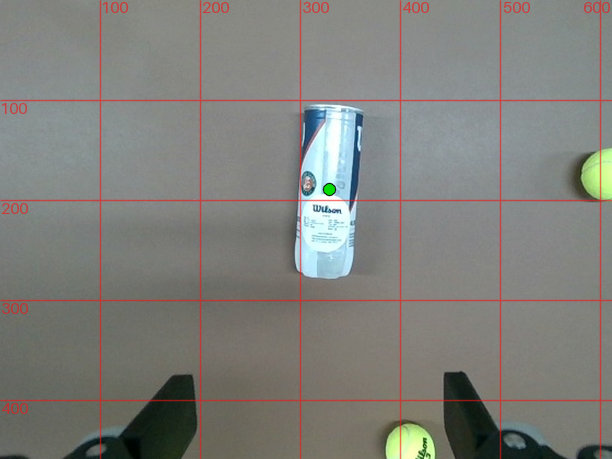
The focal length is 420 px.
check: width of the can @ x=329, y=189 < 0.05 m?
No.
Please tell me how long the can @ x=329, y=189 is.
0.209 m.
